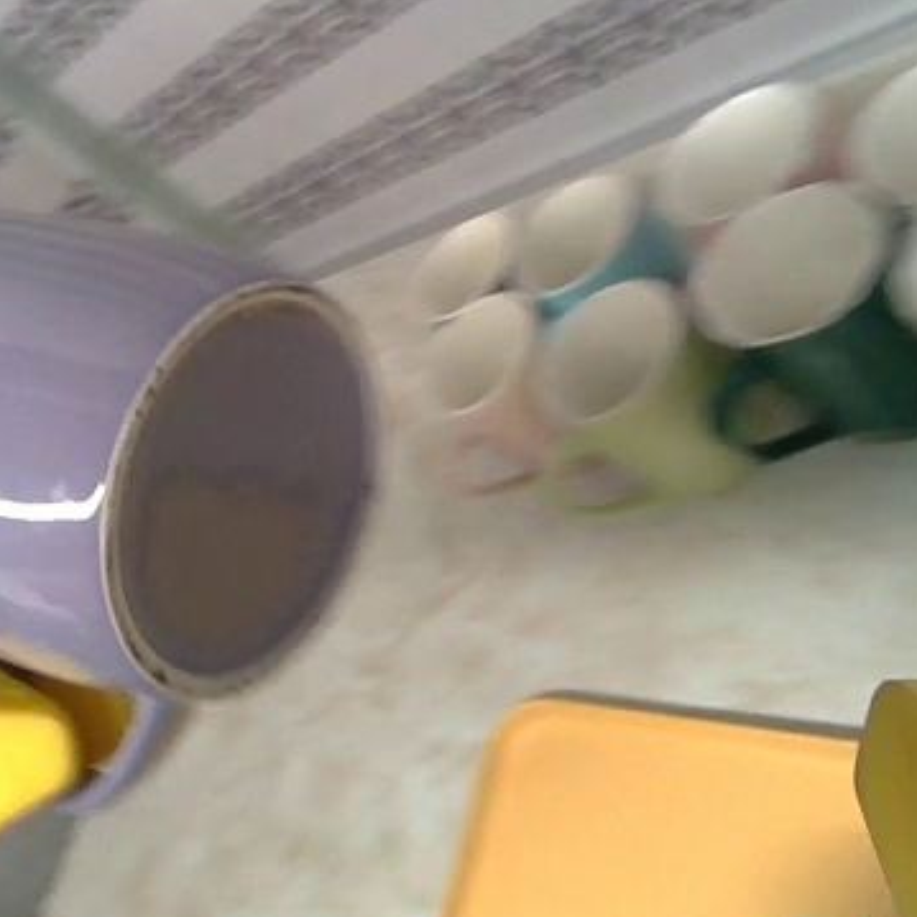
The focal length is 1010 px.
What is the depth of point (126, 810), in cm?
75.1
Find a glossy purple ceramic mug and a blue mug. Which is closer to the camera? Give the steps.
Glossy purple ceramic mug: at (85, 443), depth ≈ 14.4 cm
Blue mug: at (591, 220), depth ≈ 58.7 cm
Comparison: 14.4 < 58.7
Answer: glossy purple ceramic mug
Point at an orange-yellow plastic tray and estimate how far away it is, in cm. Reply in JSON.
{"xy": [629, 828], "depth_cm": 45.4}
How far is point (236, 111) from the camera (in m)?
0.907
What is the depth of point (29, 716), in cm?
19.6
